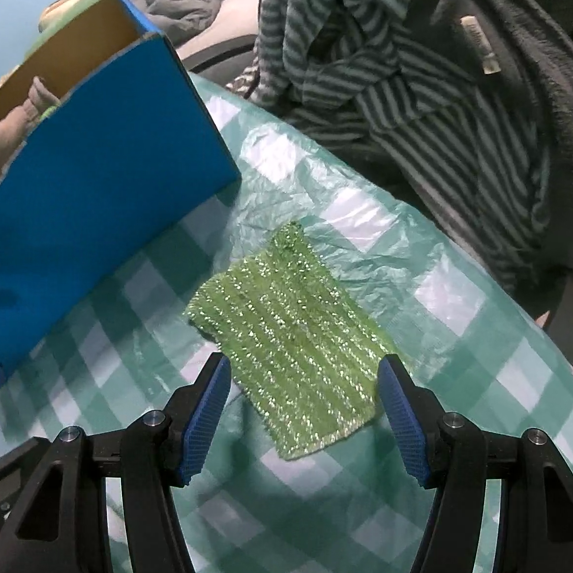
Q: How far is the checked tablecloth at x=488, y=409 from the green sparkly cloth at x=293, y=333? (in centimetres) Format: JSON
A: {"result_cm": 11.6}
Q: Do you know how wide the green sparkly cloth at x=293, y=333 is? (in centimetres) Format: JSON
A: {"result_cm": 7.2}
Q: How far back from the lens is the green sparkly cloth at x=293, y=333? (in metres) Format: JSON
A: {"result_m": 0.143}
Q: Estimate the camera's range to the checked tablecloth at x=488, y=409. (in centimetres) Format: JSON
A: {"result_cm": 13.4}
